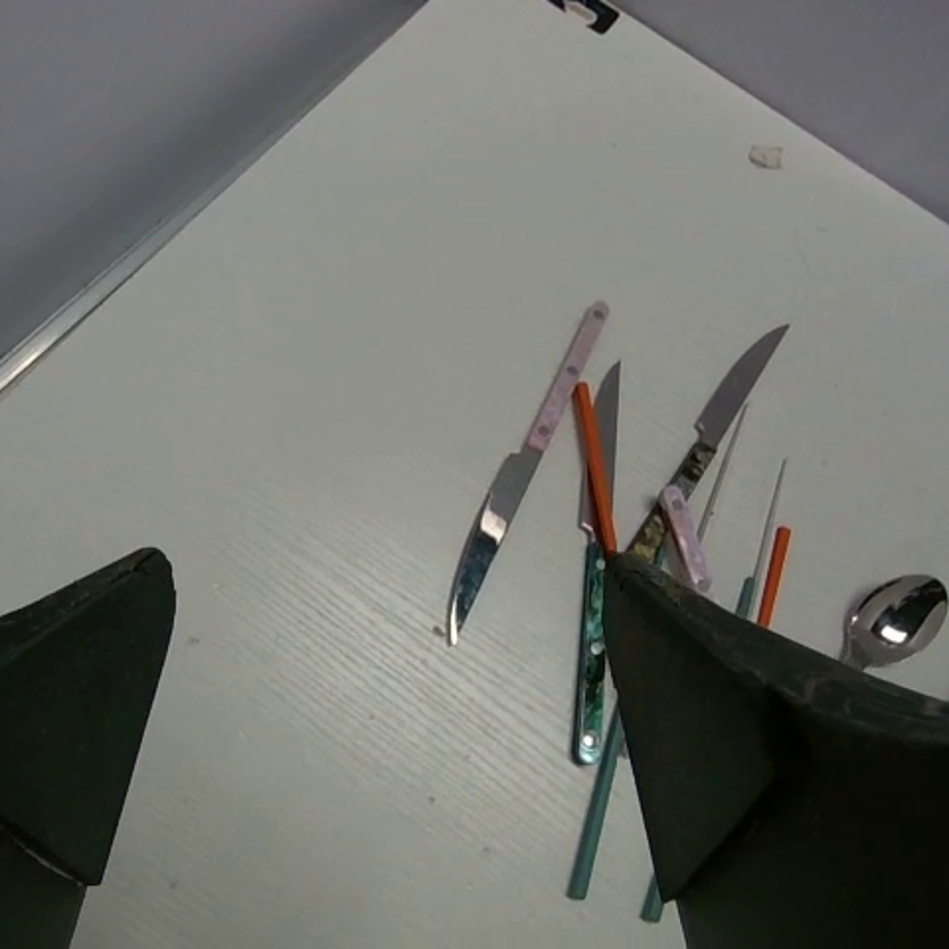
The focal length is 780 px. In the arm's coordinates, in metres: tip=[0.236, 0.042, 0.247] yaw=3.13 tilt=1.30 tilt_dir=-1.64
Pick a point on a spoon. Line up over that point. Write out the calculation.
Spoon: pixel (898, 617)
Where the gripper would land: (287, 712)
Offset right in the picture: about 0.328 m
Offset up in the picture: about 0.057 m
Picture right, in the arm's axes = (cos(yaw), sin(yaw)) = (cos(3.13), sin(3.13)) = (-1.000, 0.012)
Picture up, in the arm's axes = (-sin(yaw), cos(yaw)) = (-0.012, -1.000)
Move = offset right * picture right + offset up * picture up = 0.328 * (-1.000, 0.012) + 0.057 * (-0.012, -1.000) = (-0.329, -0.053) m
New position = tip + move = (0.236, 0.042) + (-0.329, -0.053) = (-0.093, -0.011) m
Distance to move = sqrt((-0.329)^2 + (-0.053)^2) = 0.333 m
Lined up before moving (within 0.02 m)? 0.333 >= 0.02, so no
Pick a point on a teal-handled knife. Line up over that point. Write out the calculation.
Teal-handled knife: pixel (592, 720)
Where the gripper would land: (287, 712)
Offset right in the picture: about 0.151 m
Offset up in the picture: about 0.000 m
Picture right, in the arm's axes = (cos(yaw), sin(yaw)) = (cos(3.13), sin(3.13)) = (-1.000, 0.012)
Picture up, in the arm's axes = (-sin(yaw), cos(yaw)) = (-0.012, -1.000)
Move = offset right * picture right + offset up * picture up = 0.151 * (-1.000, 0.012) + 0.000 * (-0.012, -1.000) = (-0.151, 0.002) m
New position = tip + move = (0.236, 0.042) + (-0.151, 0.002) = (0.085, 0.044) m
Distance to move = sqrt((-0.151)^2 + 0.002^2) = 0.151 m
Lined up before moving (within 0.02 m)? 0.151 >= 0.02, so no
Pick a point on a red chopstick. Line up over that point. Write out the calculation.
Red chopstick: pixel (582, 400)
Where the gripper would land: (287, 712)
Offset right in the picture: about 0.157 m
Offset up in the picture: about 0.180 m
Picture right, in the arm's axes = (cos(yaw), sin(yaw)) = (cos(3.13), sin(3.13)) = (-1.000, 0.012)
Picture up, in the arm's axes = (-sin(yaw), cos(yaw)) = (-0.012, -1.000)
Move = offset right * picture right + offset up * picture up = 0.157 * (-1.000, 0.012) + 0.180 * (-0.012, -1.000) = (-0.159, -0.178) m
New position = tip + move = (0.236, 0.042) + (-0.159, -0.178) = (0.077, -0.136) m
Distance to move = sqrt((-0.159)^2 + (-0.178)^2) = 0.239 m
Lined up before moving (within 0.02 m)? 0.239 >= 0.02, so no
